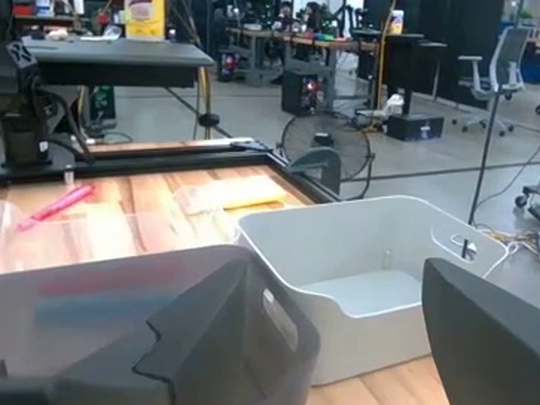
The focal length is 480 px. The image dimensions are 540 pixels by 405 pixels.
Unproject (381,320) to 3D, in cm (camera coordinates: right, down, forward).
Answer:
(7.9, 8.3, 33.6)

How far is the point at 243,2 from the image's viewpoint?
521.0cm

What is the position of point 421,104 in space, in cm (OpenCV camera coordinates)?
(180.3, -115.5, 561.1)

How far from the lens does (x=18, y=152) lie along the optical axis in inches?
27.37

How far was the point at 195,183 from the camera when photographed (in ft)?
2.399

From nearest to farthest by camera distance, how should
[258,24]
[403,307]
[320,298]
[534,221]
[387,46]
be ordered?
[320,298]
[403,307]
[534,221]
[387,46]
[258,24]

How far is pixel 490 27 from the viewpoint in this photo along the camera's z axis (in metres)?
4.345

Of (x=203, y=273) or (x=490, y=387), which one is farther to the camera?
(x=203, y=273)

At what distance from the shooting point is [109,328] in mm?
346

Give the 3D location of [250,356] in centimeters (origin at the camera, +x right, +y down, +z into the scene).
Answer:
(-1.4, 11.5, 36.1)

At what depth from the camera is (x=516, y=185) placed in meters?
3.620

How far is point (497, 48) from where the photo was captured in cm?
432.6

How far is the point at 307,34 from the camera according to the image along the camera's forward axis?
16.393 feet

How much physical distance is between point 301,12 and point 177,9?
3976 mm

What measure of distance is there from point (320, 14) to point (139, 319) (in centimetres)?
508.7

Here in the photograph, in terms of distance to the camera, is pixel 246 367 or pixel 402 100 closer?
pixel 246 367

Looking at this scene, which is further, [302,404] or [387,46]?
[387,46]

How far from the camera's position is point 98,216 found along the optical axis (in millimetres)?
605

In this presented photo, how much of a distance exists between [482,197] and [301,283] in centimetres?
327.6

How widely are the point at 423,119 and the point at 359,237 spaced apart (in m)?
4.707

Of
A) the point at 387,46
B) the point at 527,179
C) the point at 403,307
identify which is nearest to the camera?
the point at 403,307

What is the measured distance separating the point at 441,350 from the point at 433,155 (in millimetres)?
4509

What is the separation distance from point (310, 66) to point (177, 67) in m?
4.504
